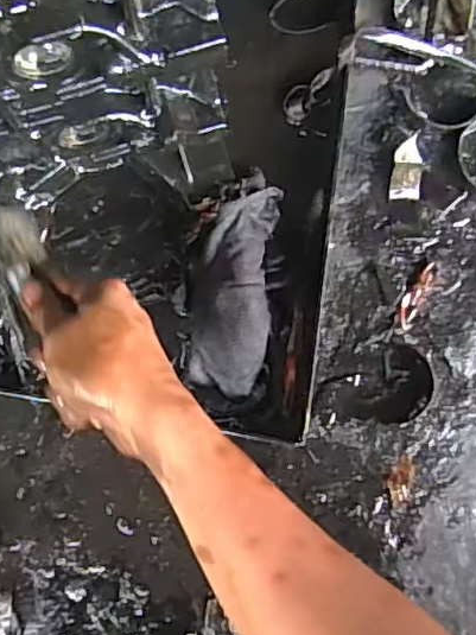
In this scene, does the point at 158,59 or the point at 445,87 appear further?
the point at 445,87

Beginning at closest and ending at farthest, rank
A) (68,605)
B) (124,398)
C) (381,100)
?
(124,398) < (68,605) < (381,100)

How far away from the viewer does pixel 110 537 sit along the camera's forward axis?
1.661 feet

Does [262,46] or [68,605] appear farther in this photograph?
[262,46]

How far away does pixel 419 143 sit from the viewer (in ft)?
1.859

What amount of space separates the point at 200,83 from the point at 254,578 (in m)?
0.311

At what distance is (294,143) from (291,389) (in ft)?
0.670

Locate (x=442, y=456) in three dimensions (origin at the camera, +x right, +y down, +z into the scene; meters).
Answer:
(0.154, 0.103, 0.522)

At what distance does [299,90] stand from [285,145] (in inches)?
1.81

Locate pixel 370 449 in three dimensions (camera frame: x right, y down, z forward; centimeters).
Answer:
(10.0, 9.8, 51.9)

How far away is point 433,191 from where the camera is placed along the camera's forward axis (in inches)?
21.68

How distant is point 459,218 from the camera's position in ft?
1.816

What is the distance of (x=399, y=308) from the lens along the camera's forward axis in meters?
0.535

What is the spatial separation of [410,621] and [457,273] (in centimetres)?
30.3

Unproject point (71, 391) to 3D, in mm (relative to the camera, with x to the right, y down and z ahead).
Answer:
(-89, 39, 366)

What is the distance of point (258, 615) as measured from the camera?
0.318 metres

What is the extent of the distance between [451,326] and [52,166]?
332 mm

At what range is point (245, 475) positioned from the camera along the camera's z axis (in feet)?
1.115

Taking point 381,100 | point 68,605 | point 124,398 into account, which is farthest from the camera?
point 381,100

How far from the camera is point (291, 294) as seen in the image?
521mm

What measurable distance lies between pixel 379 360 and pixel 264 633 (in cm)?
25.7

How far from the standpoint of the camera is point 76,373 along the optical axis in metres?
0.363

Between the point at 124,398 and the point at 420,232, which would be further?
the point at 420,232
